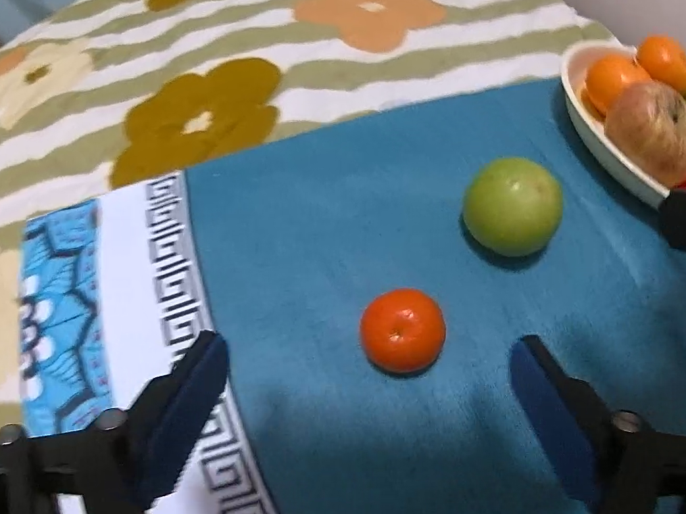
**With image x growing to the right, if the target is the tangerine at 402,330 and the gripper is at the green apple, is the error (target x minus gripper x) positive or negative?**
negative

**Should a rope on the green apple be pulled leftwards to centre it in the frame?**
yes

